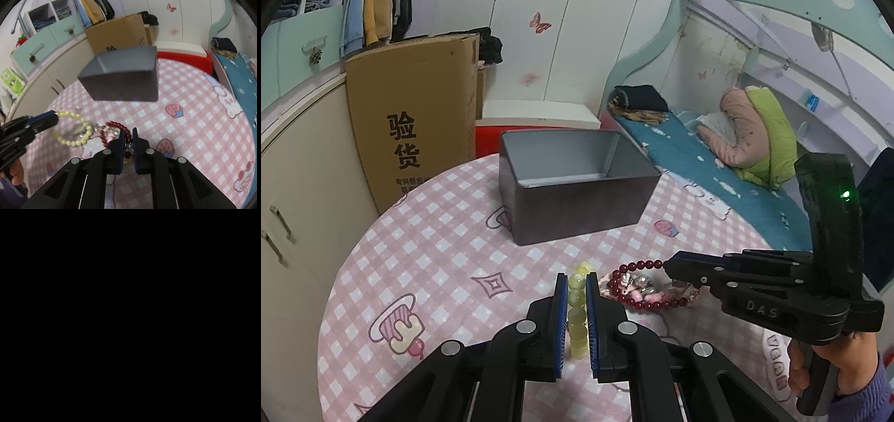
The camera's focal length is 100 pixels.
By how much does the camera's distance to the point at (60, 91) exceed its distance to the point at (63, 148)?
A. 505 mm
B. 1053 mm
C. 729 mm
A. 505 mm
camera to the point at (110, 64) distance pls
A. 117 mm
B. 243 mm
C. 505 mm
B. 243 mm
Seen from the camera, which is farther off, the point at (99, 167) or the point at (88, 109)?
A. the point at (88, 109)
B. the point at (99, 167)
A. the point at (88, 109)
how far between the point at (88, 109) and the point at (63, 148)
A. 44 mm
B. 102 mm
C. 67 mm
B. 102 mm
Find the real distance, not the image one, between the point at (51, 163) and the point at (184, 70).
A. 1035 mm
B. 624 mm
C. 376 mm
C. 376 mm
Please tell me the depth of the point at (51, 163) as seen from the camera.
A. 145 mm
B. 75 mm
A. 145 mm
